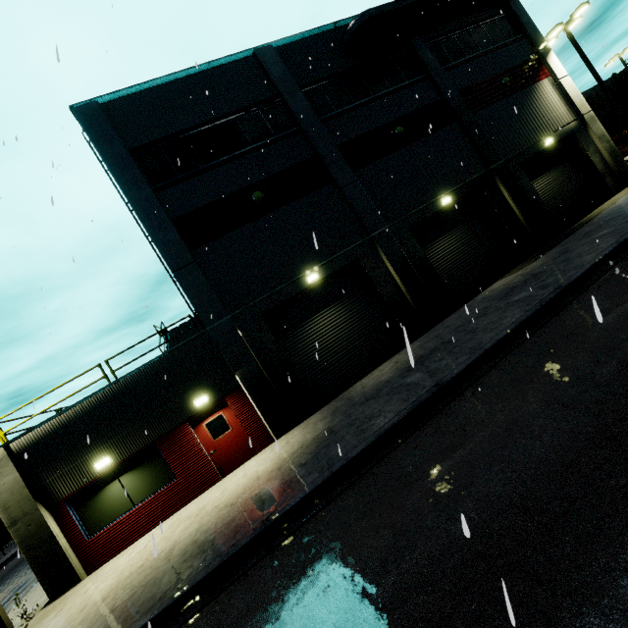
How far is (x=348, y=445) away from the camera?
25.1 ft

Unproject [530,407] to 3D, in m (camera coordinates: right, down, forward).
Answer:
(3.77, 1.63, 5.48)

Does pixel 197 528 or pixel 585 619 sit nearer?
pixel 585 619

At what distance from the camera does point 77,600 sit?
8.59m

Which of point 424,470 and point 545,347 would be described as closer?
point 424,470

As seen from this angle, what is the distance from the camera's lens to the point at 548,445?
4477mm

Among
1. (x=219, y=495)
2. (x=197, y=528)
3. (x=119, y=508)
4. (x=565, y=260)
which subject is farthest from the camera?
(x=565, y=260)

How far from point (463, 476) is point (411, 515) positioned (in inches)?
39.7

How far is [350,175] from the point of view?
14242 millimetres

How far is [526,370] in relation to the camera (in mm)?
6680

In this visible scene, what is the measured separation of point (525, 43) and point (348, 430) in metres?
24.5

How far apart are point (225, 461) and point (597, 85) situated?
72.1 metres

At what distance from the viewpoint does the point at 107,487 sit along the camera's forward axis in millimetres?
10586

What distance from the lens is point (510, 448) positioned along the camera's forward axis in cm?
484

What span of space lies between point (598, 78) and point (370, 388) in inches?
893

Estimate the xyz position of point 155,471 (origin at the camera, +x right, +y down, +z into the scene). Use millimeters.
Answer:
(-5536, 5502, 10969)

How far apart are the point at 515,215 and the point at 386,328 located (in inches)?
374

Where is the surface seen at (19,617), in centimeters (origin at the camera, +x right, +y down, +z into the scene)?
(-941, 969, 1002)

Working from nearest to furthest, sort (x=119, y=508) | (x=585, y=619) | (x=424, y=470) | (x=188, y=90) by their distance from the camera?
(x=585, y=619) < (x=424, y=470) < (x=119, y=508) < (x=188, y=90)

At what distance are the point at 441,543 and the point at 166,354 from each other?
1040cm

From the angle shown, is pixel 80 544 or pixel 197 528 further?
pixel 80 544

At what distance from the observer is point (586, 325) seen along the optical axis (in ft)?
22.9

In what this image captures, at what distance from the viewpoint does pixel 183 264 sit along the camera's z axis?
39.3 ft
